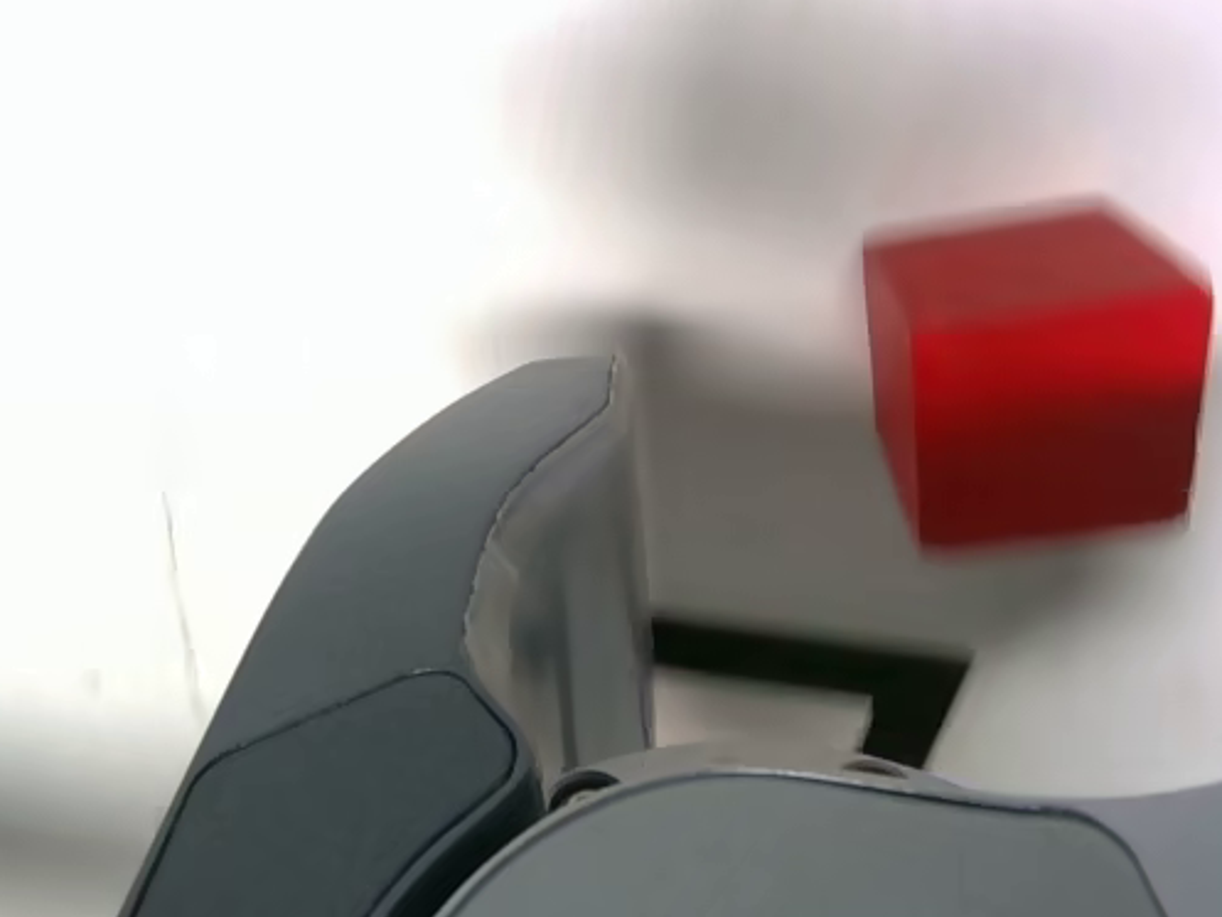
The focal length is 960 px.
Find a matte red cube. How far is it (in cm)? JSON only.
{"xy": [1038, 340], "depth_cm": 13.2}
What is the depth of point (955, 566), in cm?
20.0
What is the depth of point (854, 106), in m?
0.154
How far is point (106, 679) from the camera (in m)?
0.226
